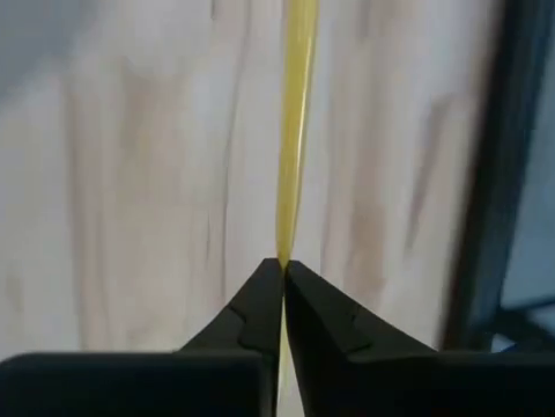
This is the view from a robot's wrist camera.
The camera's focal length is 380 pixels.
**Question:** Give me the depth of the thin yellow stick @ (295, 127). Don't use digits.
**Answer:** Eighteen centimetres

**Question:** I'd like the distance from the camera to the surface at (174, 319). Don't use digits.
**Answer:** Eighteen centimetres

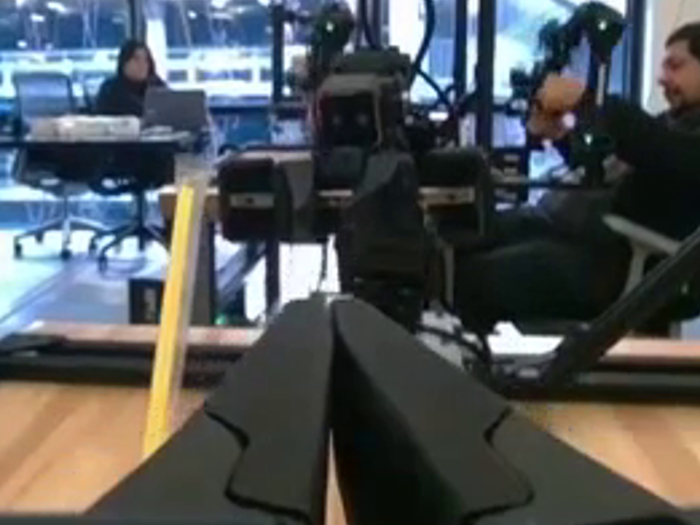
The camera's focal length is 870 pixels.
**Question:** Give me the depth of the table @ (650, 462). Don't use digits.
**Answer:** Sixty-seven centimetres

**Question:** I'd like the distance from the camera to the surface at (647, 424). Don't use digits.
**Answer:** Seventy-three centimetres

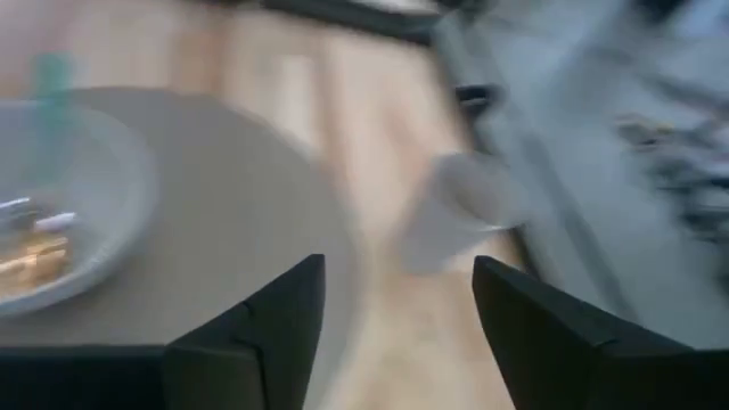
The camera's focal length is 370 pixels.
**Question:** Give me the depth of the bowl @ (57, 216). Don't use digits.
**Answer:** Twenty-nine centimetres

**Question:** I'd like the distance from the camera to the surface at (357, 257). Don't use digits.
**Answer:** Thirty-six centimetres

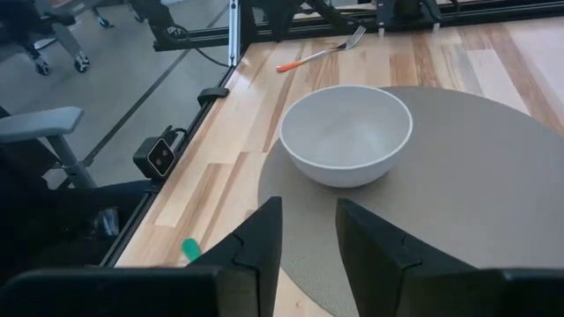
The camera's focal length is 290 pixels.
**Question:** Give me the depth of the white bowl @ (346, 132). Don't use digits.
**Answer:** Forty-two centimetres

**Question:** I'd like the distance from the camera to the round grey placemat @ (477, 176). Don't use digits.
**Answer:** Thirty-three centimetres

